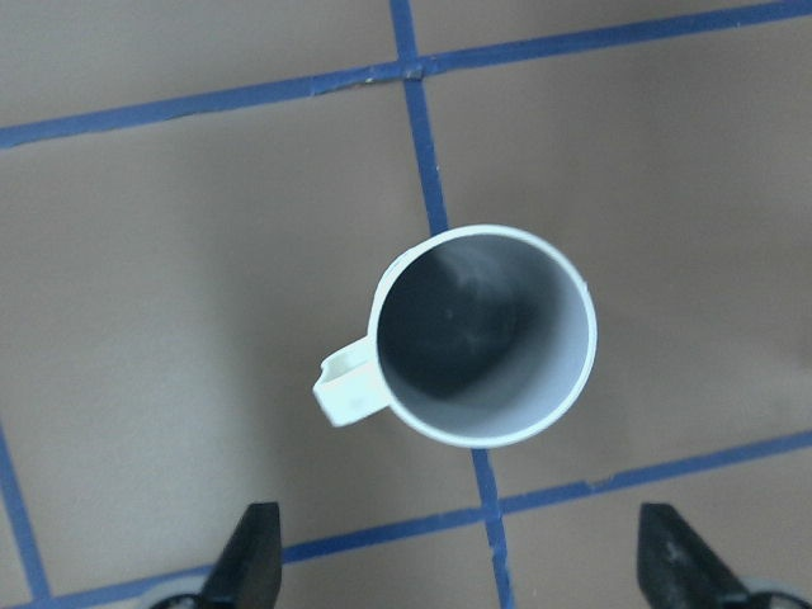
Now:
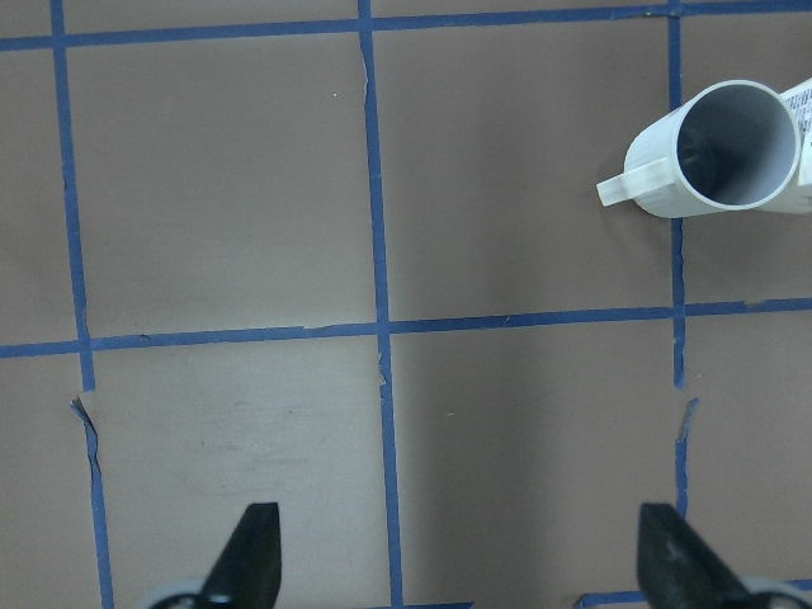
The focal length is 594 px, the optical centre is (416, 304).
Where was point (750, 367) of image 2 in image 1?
[606, 568]
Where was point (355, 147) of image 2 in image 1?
out of view
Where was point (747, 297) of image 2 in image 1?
[588, 474]
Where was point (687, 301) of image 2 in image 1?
[502, 494]
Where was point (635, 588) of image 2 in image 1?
out of view
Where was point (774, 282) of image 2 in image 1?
[623, 447]
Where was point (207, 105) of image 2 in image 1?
out of view
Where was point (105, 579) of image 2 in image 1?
out of view
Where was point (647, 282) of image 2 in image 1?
[438, 478]
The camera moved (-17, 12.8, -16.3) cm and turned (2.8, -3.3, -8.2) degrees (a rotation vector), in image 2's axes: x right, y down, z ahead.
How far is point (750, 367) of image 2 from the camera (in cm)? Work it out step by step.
In image 1: (606, 568)
Lens distortion: small
Without the rotation = (606, 568) rotated by (-2.8, 3.3, 8.2) degrees = (606, 637)
Parallax in y = 637 - 367 = 270 px
Pixels from centre = 637 - 304 = 333 px
Depth = (focal length × move down - pixels from centre × move ahead) / parallax = (594 × 12.8 - 333 × (-16.3)) / 270 = (7603.2 - (-5427.9)) / 270 = 13031.1 / 270 = 48.3 cm
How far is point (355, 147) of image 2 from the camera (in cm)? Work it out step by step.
In image 1: out of view, so can't triangulate
Depth ≈ 46.2 cm
